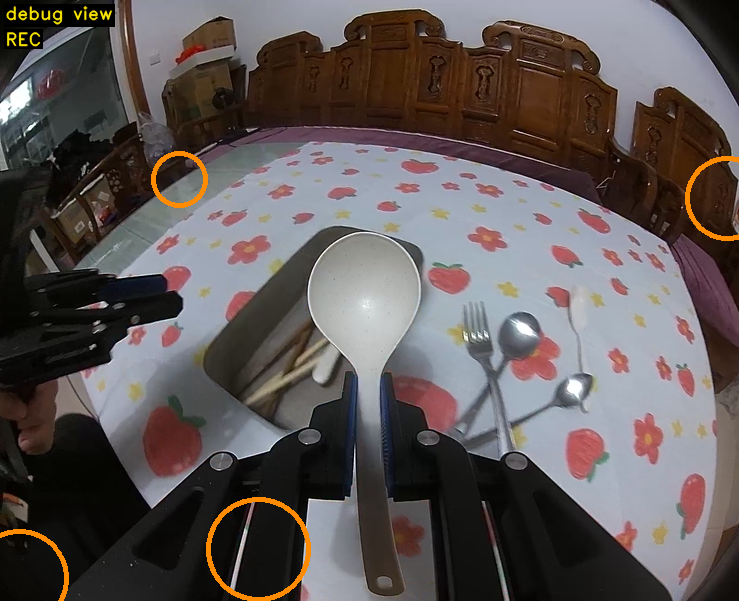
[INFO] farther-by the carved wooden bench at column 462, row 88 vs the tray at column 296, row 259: 62.2 centimeters
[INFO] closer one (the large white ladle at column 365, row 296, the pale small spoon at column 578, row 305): the large white ladle
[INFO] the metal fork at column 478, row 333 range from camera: 26.7 centimeters
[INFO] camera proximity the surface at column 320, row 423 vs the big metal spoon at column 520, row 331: the surface at column 320, row 423
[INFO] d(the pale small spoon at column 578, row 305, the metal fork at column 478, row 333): 14.9 centimeters
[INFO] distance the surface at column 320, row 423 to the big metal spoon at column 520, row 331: 22.2 centimeters
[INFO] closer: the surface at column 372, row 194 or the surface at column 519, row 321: the surface at column 519, row 321
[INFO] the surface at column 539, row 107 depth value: 78.2 centimeters
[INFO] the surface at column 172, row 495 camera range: 4.6 centimeters
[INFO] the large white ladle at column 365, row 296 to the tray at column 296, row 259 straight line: 17.0 centimeters
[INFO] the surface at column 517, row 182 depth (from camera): 49.5 centimeters
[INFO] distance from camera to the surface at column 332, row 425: 8.5 centimeters
